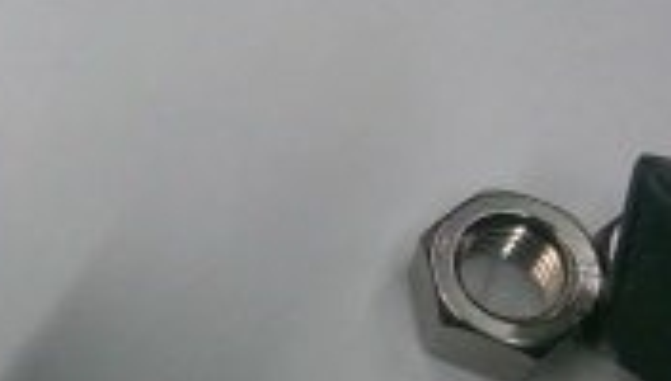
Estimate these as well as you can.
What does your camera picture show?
It shows a shiny metal hex nut on a plain light grey surface, next to a dark object at the right edge.
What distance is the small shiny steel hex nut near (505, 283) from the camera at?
About 11.8 centimetres from the camera.
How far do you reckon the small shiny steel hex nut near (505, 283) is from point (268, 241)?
I'd say 3.3 centimetres.
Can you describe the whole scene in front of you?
A shiny silver hex nut with a threaded hole rests on a plain, pale grey surface towards the lower right. A dark object, partly cut off, is right beside it at the right edge. The rest of the surface is bare, with a soft shadow at the lower left.
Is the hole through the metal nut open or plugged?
Open, nothing in it
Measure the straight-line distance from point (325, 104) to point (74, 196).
About 4.1 centimetres apart.
